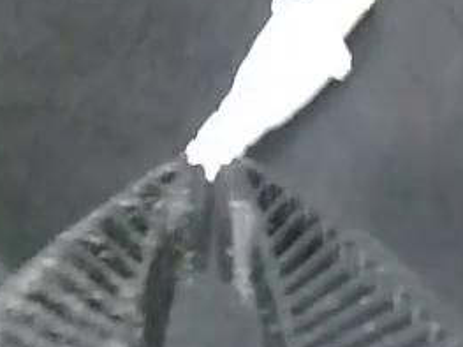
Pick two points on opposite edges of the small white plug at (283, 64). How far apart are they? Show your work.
True size ~ 1.8 cm
Endpoints: (252, 46), (323, 87)
Size in the image = sqrt((323 - 252)**2 + (87 - 46)**2) = 82 px
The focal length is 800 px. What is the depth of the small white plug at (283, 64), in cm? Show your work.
Distance from the camera = focal length * true size / size in the image = 800 * 1.8 / 82 = 17.6 cm
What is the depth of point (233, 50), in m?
0.17
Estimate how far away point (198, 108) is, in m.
0.17
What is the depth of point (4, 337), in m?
0.09
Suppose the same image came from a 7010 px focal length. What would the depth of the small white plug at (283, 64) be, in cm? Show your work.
Distance from the camera = focal length * true size / size in the image = 7010 * 1.8 / 82 = 153.9 cm
